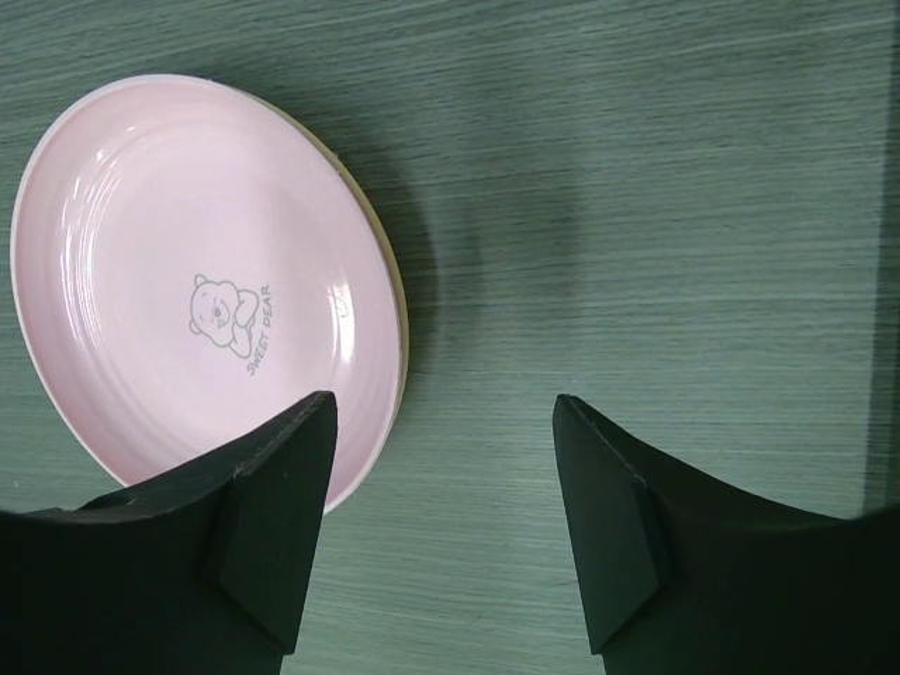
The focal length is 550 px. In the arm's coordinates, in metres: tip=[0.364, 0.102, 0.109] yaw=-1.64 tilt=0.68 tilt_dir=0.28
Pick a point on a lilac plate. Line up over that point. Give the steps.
Lilac plate: pixel (207, 280)
Spot straight below the gripper: (501, 331)
Error right in the picture ≈ -0.135 m
Error up in the picture ≈ 0.018 m
Picture right, in the arm's axes = (cos(yaw), sin(yaw)) = (cos(-1.64), sin(-1.64)) = (-0.069, -0.998)
Picture up, in the arm's axes = (-sin(yaw), cos(yaw)) = (0.998, -0.069)
Move = error right × picture right + error up × picture up = -0.135 × (-0.069, -0.998) + 0.018 × (0.998, -0.069) = (0.027, 0.133) m
Goal = tip + move = (0.364, 0.102) + (0.027, 0.133) = (0.391, 0.235) m
Distance to move = √(0.027² + 0.133²) = 0.136 m
Lined up before the move (within 0.02 m)? 0.136 ≥ 0.02, so no
